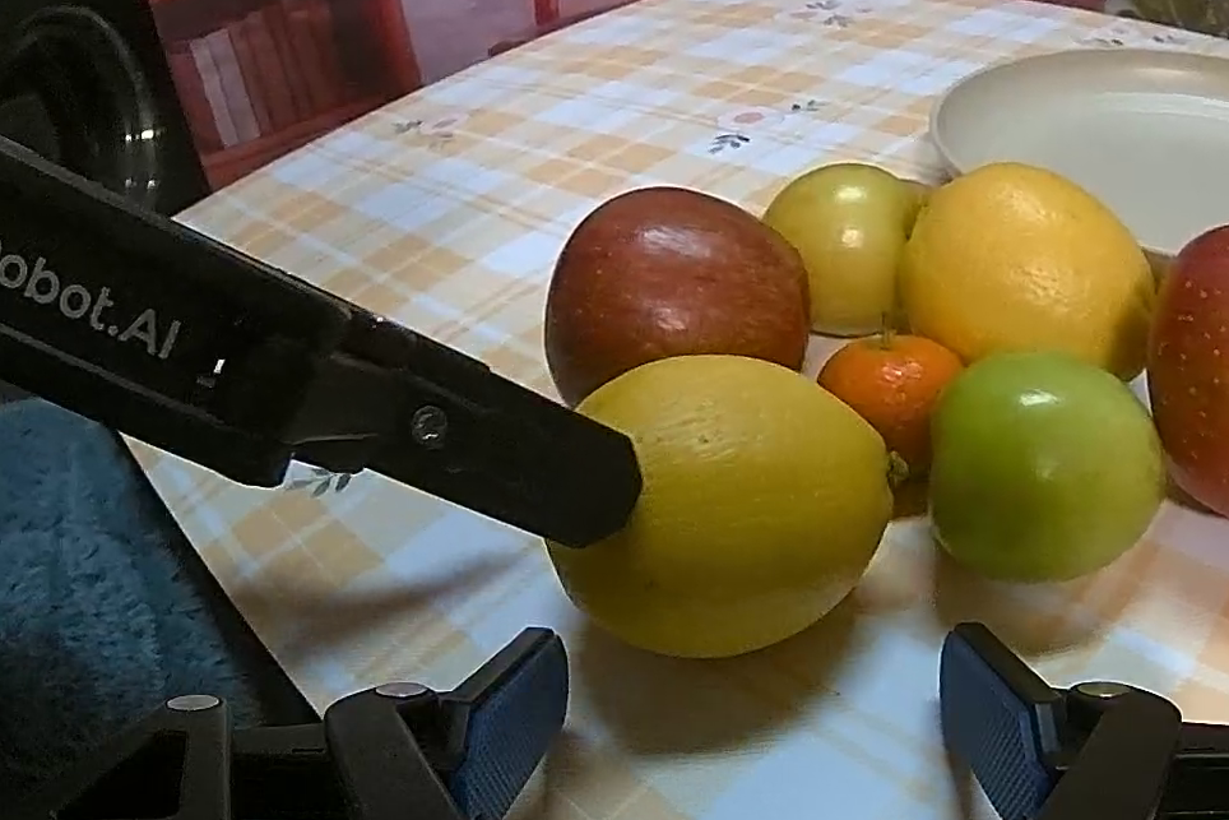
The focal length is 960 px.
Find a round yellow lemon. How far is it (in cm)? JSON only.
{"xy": [764, 510], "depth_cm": 13.7}
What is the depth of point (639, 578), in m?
0.137
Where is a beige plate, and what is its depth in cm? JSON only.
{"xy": [1188, 142], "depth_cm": 33.9}
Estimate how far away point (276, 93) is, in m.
0.687
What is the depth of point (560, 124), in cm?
43.4
